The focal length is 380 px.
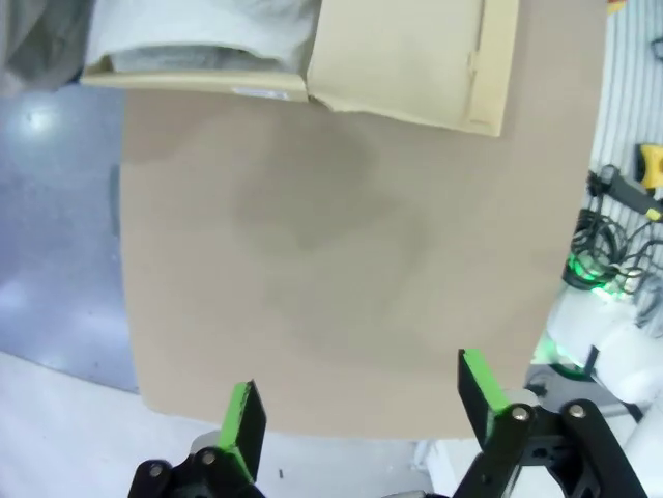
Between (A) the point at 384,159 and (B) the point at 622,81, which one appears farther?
(B) the point at 622,81

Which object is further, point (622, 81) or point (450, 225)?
point (622, 81)

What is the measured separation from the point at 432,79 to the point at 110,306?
1.629 meters

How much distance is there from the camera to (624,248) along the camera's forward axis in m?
0.550

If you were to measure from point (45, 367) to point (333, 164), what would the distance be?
85.31 inches

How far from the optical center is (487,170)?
419mm

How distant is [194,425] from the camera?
168.6 centimetres

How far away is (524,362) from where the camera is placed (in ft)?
1.692

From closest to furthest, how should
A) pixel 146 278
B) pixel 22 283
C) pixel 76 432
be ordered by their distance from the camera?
pixel 146 278, pixel 22 283, pixel 76 432

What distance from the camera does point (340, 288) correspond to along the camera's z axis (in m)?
0.463

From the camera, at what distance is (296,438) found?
67.61 inches

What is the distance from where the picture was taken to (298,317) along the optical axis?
1.558ft

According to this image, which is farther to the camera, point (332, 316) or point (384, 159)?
point (332, 316)

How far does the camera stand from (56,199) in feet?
4.285

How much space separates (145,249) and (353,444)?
1.650m

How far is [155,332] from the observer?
478 mm

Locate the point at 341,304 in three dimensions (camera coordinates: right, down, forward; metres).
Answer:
(0.009, 0.061, 0.470)

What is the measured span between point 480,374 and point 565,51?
46.3cm

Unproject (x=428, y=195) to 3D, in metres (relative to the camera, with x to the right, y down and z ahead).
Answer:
(0.110, -0.070, 0.427)

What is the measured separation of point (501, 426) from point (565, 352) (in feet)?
2.187

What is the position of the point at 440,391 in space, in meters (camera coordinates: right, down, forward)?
(0.160, 0.204, 0.524)

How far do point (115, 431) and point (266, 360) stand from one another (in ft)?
6.166

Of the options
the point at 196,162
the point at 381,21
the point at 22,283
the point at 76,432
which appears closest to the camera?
the point at 381,21
